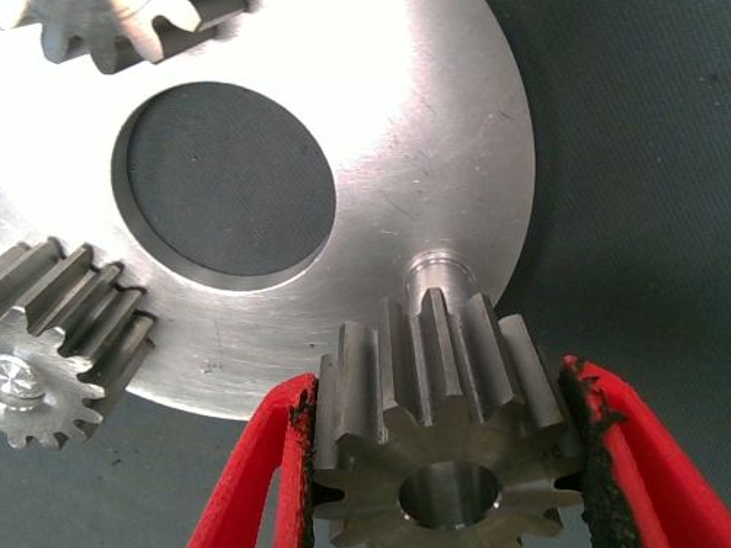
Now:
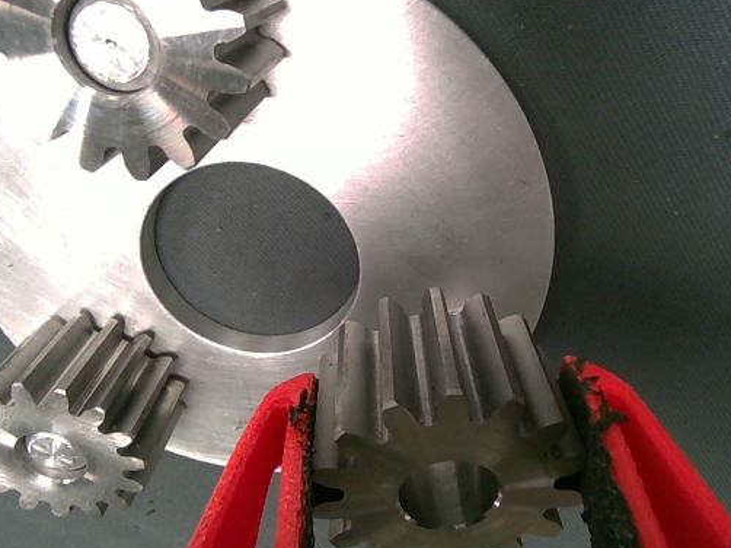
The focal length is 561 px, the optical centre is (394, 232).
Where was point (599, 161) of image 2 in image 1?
[583, 99]
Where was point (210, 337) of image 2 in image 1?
[180, 273]
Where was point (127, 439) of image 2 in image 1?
[87, 364]
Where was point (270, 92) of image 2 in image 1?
[249, 7]
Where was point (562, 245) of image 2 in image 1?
[543, 188]
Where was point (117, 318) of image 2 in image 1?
[85, 247]
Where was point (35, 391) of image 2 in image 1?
out of view
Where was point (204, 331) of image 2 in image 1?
[175, 267]
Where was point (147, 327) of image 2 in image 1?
[117, 259]
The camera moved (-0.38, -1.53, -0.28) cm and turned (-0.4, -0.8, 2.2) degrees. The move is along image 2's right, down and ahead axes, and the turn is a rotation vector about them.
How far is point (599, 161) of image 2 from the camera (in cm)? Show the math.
In image 1: (583, 99)
Lens distortion: small
Without the rotation = (583, 99) rotated by (0.4, 0.8, -2.2) degrees = (587, 87)
Disparity in y = 87 - 161 = -74 px
Pixels from centre = 87 - 232 = -145 px
Depth = (focal length * move down - pixels from centre * move ahead) / disparity = (561 * (-1.53) - (-145) * (-0.28)) / (-74) = (-858.33 - 40.6) / (-74) = -898.93 / (-74) = 12.1 cm
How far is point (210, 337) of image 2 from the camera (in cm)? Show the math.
In image 1: (180, 273)
Lens distortion: small
Without the rotation = (180, 273) rotated by (0.4, 0.8, -2.2) degrees = (191, 277)
Disparity in y = 277 - 337 = -60 px
Pixels from centre = 277 - 232 = 45 px
Depth = (focal length * move down - pixels from centre * move ahead) / disparity = (561 * (-1.53) - 45 * (-0.28)) / (-60) = (-858.33 - (-12.6)) / (-60) = -845.73 / (-60) = 14.1 cm
